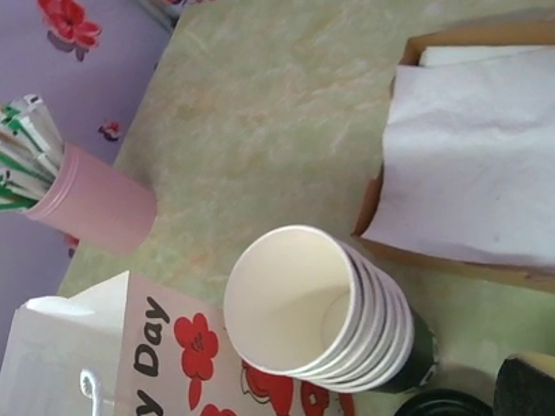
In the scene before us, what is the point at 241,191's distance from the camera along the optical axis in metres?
0.642

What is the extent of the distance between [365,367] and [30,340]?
214 mm

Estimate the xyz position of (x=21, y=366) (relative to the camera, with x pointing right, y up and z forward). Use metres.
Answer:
(-0.164, -0.101, 0.328)

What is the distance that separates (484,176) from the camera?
0.451 metres

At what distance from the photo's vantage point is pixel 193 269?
2.078 ft

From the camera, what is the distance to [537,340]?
1.360 feet

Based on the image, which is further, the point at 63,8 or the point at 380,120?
the point at 63,8

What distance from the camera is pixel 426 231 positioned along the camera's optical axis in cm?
46.0

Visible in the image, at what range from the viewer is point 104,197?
0.644 m

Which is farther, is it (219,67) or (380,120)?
(219,67)

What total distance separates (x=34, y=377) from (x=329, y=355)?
191 mm

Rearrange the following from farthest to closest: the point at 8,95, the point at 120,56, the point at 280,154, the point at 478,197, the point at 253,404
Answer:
1. the point at 120,56
2. the point at 8,95
3. the point at 280,154
4. the point at 478,197
5. the point at 253,404

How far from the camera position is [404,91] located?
51.5 centimetres

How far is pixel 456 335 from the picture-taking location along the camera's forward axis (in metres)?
0.445

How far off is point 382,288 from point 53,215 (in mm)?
431

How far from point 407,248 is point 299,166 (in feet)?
0.627

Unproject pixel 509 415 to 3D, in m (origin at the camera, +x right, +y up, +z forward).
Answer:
(0.039, -0.035, 0.096)

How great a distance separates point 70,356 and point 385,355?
8.30 inches

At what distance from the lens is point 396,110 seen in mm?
518

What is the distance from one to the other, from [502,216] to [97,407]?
12.94 inches

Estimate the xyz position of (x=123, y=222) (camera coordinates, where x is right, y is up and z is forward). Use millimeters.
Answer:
(-200, -18, 674)

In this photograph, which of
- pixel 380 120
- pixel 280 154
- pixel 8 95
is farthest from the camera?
pixel 8 95
